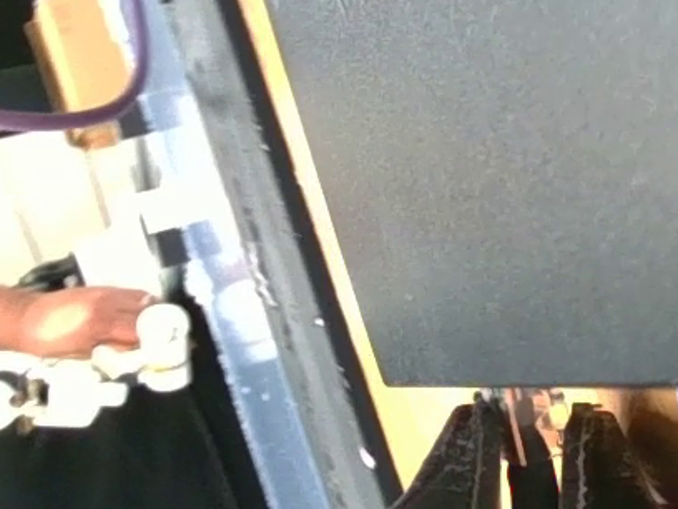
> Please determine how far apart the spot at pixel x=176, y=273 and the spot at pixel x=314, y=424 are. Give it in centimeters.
50.4
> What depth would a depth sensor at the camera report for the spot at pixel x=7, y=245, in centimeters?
422.7
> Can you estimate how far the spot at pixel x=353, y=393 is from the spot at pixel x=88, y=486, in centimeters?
66.1
